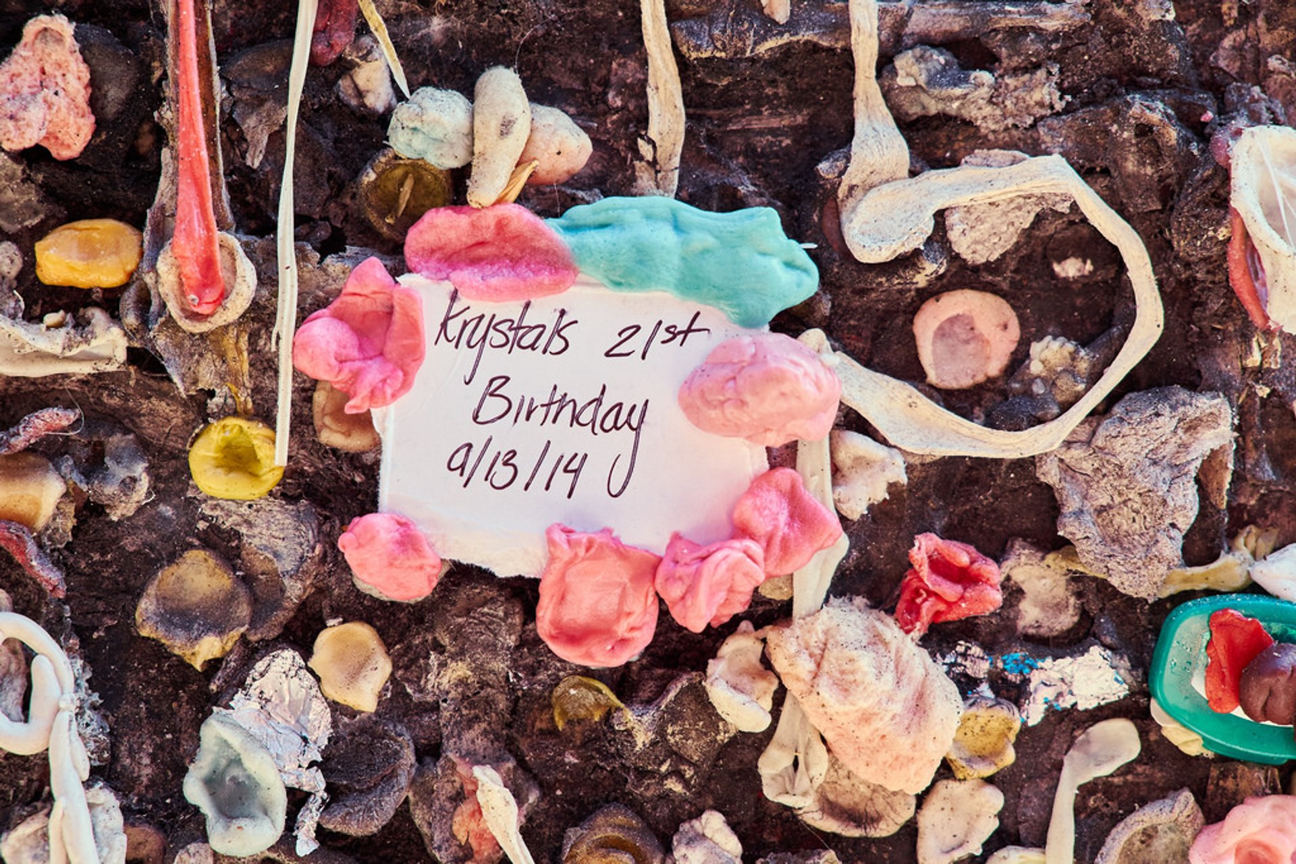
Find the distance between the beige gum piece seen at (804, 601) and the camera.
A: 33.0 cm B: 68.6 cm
A
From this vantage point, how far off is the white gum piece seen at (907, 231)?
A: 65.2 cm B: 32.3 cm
B
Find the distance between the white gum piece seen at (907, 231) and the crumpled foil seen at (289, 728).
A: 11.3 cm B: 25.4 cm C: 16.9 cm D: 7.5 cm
C
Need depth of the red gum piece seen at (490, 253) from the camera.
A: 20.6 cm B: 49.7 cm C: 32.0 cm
C
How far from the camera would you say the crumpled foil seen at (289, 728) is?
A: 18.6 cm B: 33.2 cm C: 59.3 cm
B
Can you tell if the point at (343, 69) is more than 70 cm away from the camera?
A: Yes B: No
B
